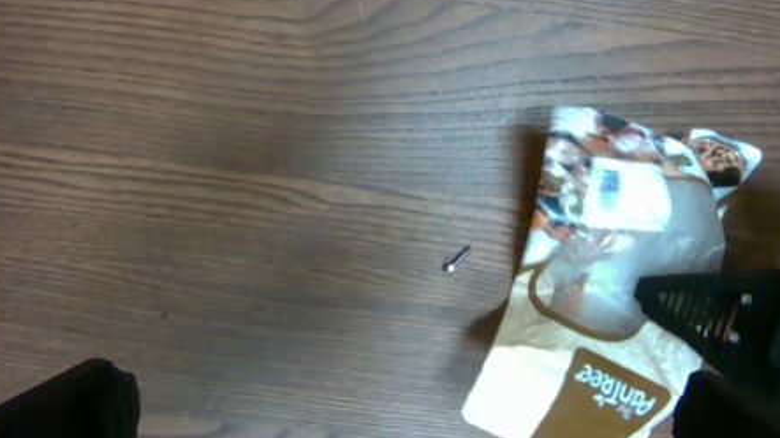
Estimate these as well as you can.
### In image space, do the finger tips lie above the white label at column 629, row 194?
no

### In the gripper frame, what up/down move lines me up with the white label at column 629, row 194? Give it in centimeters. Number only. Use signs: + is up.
-7.0

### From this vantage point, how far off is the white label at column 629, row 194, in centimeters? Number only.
32.2

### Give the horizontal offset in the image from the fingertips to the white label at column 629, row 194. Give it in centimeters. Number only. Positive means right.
+12.8

